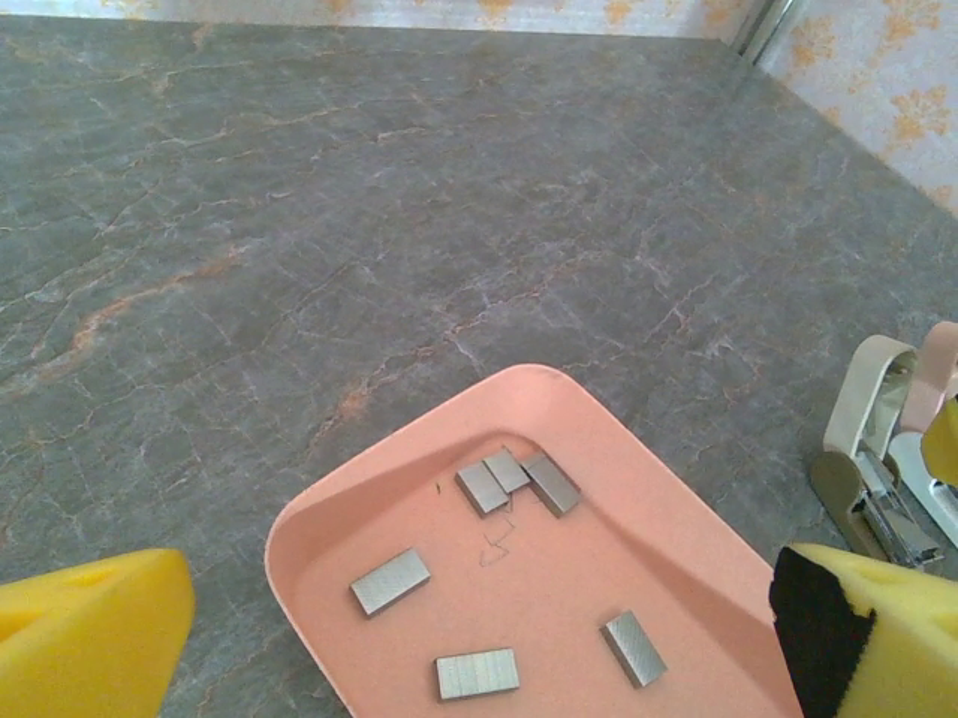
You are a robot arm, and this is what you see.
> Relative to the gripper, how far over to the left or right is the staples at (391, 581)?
Left 1.2 inches
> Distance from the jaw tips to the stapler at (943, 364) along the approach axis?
7.2 inches
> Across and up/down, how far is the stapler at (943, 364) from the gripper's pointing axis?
Right 8.7 inches; down 2.0 inches
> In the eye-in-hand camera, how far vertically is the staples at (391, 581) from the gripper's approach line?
Down 3.3 inches
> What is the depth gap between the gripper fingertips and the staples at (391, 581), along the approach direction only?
3.1 inches
